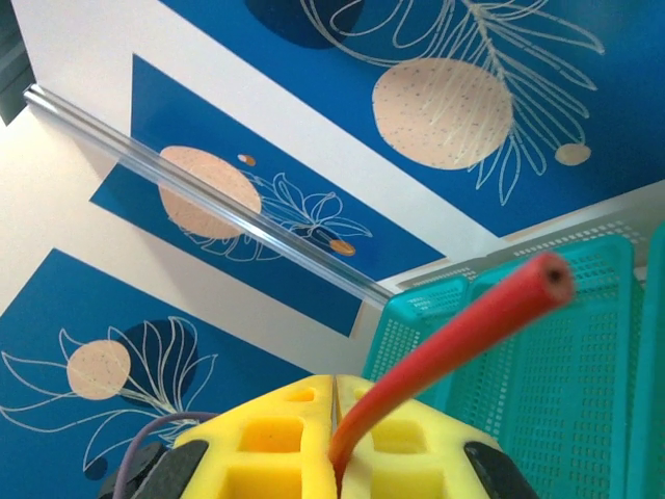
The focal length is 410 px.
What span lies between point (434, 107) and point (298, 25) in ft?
0.594

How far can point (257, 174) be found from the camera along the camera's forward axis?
0.759m

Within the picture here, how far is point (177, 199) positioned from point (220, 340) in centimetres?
31.0

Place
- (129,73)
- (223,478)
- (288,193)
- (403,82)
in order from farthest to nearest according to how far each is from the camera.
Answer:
(288,193), (129,73), (403,82), (223,478)

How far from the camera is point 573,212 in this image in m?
0.545

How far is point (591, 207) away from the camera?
52.4cm

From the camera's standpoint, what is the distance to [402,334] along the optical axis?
0.901m

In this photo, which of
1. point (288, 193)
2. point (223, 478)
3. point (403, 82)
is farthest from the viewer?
point (288, 193)

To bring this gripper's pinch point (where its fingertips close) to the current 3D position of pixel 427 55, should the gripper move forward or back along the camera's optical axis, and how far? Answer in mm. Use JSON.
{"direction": "forward", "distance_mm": 334}

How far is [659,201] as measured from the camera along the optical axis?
18.75 inches

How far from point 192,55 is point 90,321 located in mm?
503

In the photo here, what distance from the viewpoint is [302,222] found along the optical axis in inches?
33.89

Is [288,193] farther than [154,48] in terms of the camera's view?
Yes

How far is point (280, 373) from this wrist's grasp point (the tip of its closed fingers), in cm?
80.8

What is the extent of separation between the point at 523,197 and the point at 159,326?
674mm

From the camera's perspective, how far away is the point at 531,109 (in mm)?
437

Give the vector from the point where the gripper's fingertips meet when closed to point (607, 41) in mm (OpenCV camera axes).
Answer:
(240, -215, 258)

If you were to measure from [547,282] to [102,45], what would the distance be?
74.2 cm

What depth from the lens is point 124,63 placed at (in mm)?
626

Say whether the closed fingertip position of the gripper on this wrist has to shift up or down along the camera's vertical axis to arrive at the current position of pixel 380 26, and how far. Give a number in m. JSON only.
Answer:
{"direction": "up", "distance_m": 0.263}

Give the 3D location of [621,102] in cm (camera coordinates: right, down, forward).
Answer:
(28.3, -14.3, 39.3)

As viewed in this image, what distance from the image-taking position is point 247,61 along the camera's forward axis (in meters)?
0.529

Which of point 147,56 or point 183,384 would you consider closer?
point 147,56

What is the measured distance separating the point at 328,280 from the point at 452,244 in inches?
13.24

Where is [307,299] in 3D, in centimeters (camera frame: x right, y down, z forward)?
(-5.3, 11.5, 93.1)

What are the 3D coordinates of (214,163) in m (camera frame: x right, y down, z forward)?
(-0.223, -0.165, 0.783)

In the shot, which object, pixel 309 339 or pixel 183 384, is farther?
pixel 309 339
